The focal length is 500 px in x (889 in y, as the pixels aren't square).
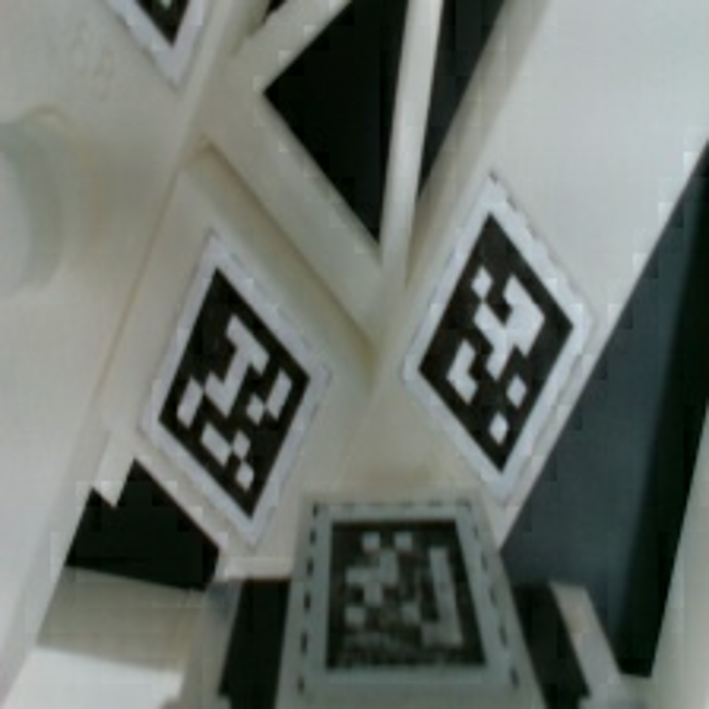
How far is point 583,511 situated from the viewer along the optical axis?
21.0cm

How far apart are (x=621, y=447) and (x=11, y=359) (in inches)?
8.11

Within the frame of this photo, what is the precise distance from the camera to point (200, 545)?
205 mm

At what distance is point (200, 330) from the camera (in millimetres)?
88

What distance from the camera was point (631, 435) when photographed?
204mm

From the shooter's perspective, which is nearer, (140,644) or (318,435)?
(318,435)

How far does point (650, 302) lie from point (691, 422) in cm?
3.6

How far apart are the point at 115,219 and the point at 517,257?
0.068 meters

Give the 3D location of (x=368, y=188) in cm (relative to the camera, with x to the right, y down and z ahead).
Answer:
(0.3, -3.3, 18.4)

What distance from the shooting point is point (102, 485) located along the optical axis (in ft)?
0.576

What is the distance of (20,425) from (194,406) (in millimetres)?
31

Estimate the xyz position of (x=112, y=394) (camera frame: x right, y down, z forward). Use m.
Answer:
(-0.044, 0.005, 0.089)

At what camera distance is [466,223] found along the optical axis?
86mm

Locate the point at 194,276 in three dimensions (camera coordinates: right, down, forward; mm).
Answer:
(-28, -7, 86)

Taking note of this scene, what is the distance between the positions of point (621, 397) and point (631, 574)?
47mm

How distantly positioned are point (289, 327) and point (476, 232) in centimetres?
3.4

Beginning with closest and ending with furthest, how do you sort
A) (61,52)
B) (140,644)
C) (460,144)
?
(61,52)
(460,144)
(140,644)

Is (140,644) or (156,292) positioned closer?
(156,292)

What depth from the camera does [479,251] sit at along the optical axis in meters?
0.087

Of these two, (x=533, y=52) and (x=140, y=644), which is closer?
(x=533, y=52)

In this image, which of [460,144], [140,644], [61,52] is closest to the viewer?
[61,52]

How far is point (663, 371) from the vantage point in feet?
0.654

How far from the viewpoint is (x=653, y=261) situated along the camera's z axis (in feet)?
0.627
